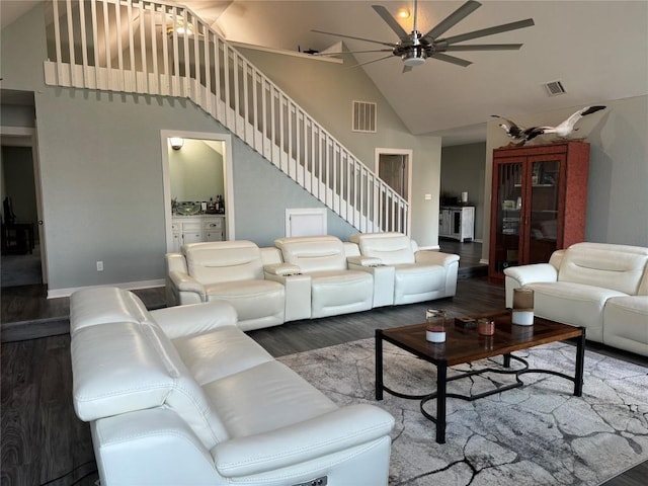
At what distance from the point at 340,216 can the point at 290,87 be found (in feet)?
7.94

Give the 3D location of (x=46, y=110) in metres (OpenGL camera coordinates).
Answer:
(-3.21, 1.53, -5.07)

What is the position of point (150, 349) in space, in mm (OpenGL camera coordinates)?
(-604, -372, -1525)

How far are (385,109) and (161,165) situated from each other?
4488mm

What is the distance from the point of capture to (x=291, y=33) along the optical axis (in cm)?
818

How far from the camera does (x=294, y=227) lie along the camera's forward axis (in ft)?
22.4

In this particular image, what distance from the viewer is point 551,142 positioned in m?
5.95

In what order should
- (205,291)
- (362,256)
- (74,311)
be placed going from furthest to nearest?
(362,256) → (205,291) → (74,311)

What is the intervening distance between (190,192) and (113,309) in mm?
6084

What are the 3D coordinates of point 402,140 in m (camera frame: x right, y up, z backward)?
(1.54, 2.02, -8.61)

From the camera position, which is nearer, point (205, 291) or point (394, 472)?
point (394, 472)

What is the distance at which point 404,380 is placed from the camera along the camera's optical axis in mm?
3211

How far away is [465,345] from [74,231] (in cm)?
479

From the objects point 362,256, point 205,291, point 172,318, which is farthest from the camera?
point 362,256

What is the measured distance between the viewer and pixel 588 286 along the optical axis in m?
4.32

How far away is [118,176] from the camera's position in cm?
553

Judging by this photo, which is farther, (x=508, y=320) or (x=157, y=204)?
(x=157, y=204)

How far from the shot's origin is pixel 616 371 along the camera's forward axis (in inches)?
133

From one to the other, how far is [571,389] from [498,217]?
380 cm

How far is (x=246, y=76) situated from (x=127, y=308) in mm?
4937

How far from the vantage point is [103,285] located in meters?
5.59

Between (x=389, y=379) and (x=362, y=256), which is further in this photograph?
(x=362, y=256)

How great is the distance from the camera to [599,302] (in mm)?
3838
